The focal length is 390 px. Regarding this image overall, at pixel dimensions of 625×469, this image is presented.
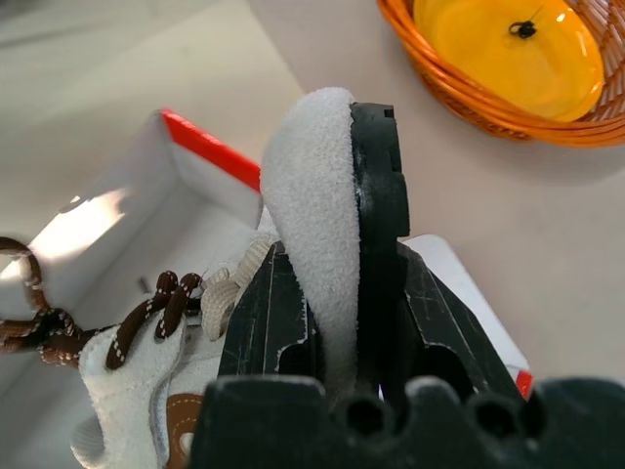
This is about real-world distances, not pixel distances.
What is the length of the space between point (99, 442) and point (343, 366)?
0.276ft

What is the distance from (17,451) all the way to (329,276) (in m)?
0.229

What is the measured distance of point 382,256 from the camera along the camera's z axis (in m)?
0.067

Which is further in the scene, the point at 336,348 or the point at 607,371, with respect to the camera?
the point at 607,371

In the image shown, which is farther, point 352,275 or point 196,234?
point 196,234

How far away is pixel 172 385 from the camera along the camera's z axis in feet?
0.323

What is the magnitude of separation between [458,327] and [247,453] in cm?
3.8

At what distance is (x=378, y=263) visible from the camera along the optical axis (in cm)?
6.7

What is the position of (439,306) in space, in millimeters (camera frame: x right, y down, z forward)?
(23, 12, 67)

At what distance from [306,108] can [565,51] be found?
391 millimetres

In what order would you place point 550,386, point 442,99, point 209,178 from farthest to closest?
point 442,99, point 209,178, point 550,386

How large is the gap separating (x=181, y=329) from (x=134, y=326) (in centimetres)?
1.4

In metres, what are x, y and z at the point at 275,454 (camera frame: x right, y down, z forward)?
(-0.004, 0.028, 0.049)

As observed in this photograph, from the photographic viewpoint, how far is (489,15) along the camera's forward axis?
370mm

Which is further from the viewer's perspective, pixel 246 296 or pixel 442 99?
pixel 442 99

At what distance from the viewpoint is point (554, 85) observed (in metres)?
0.344

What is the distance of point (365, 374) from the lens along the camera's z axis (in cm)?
7.2

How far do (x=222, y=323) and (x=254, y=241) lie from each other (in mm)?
22

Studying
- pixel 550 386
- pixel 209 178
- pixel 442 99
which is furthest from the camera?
pixel 442 99

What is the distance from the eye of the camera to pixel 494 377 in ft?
0.198

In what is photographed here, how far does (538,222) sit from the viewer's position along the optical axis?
325mm

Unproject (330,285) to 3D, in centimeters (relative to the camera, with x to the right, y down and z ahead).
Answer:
(0.4, 0.9, 6.6)

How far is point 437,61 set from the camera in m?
0.272
